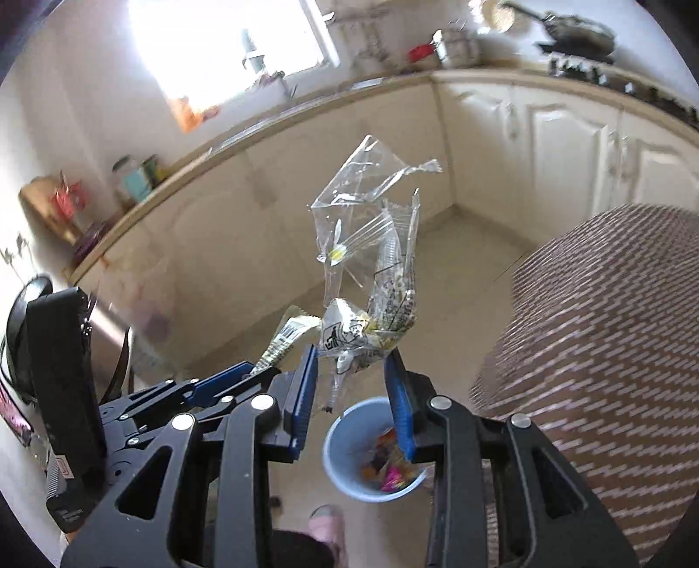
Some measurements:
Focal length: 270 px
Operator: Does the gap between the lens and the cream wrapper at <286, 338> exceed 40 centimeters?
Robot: no
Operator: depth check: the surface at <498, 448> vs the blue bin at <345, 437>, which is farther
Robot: the blue bin at <345, 437>
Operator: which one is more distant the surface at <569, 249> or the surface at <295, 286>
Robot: the surface at <295, 286>
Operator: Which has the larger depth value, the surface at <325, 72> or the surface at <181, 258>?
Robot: the surface at <325, 72>
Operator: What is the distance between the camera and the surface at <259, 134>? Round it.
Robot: 77 centimeters
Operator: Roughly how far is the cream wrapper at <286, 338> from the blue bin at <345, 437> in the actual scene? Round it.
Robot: 53 centimeters
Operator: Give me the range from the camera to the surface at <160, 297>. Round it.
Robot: 79 centimeters
